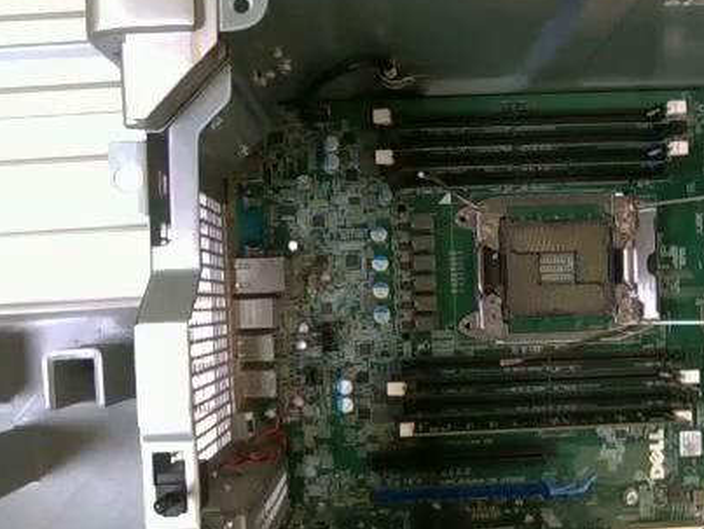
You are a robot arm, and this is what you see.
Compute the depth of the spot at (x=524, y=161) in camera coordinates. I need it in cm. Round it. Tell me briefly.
Approximately 36cm.

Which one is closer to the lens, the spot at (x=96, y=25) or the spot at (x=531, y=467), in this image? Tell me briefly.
The spot at (x=96, y=25), it seems.

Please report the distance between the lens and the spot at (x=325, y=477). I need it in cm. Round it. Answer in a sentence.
I'd say 36cm.

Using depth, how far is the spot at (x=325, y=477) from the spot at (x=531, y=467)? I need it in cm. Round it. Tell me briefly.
Roughly 11cm in a straight line.

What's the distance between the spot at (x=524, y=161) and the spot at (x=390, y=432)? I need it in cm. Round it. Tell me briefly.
16cm

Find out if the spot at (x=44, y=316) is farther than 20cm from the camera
Yes

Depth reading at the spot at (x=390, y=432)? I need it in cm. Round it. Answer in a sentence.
I'd say 35cm.

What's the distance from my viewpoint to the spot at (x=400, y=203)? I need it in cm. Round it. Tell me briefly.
Somewhere near 36cm.

